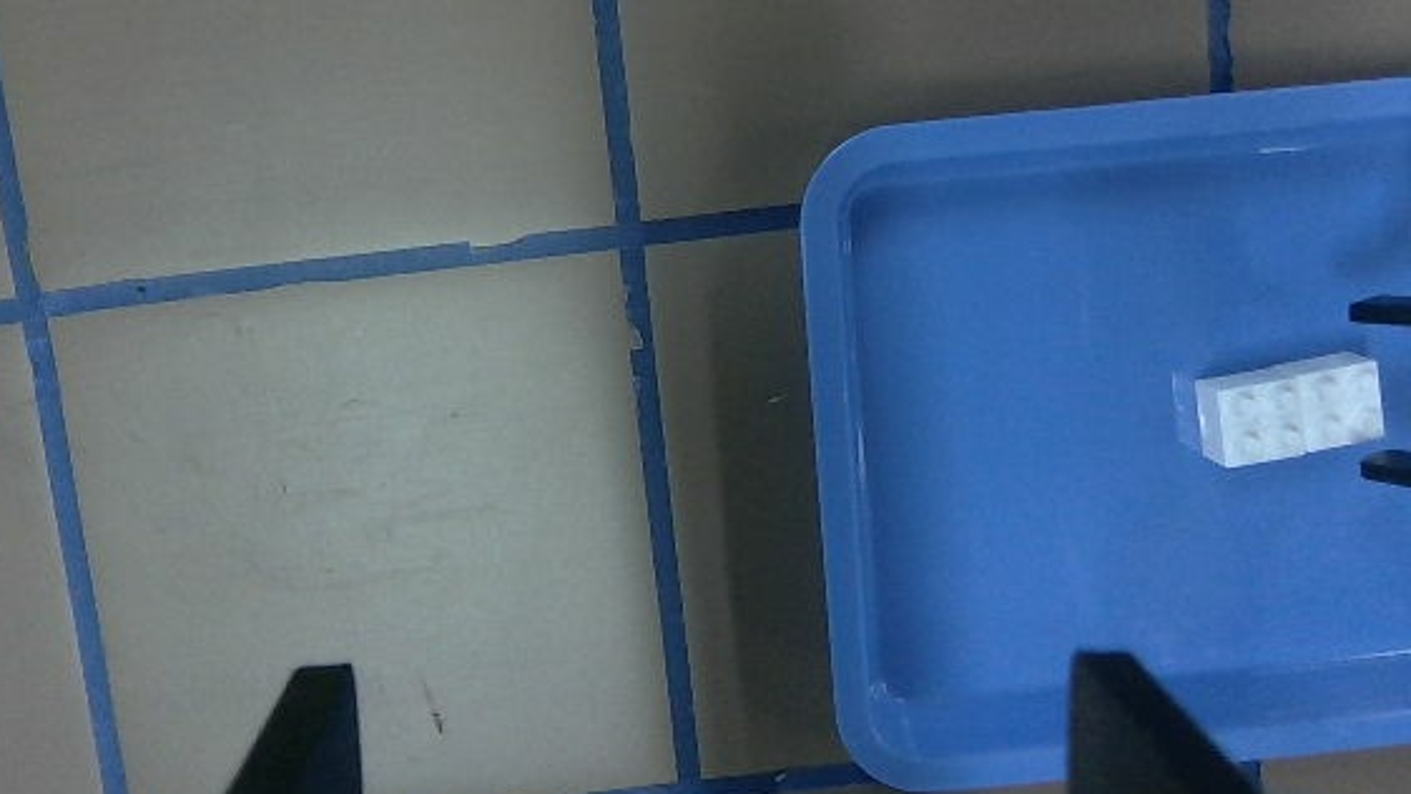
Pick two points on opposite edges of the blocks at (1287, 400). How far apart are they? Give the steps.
Physical span ~ 3.6 cm
Endpoints: (1281, 366), (1298, 455)
Span in the image = sqrt((1298 - 1281)**2 + (455 - 366)**2) = 91 px
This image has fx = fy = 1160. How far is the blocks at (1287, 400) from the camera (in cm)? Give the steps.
Depth = focal length * physical span / span in the image = 1160 * 3.6 / 91 = 45.9 cm
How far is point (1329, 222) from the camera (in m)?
0.469
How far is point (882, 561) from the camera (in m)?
0.483
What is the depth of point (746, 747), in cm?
49.3
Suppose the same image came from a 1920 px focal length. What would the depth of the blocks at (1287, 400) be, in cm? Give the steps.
Depth = focal length * physical span / span in the image = 1920 * 3.6 / 91 = 76.0 cm
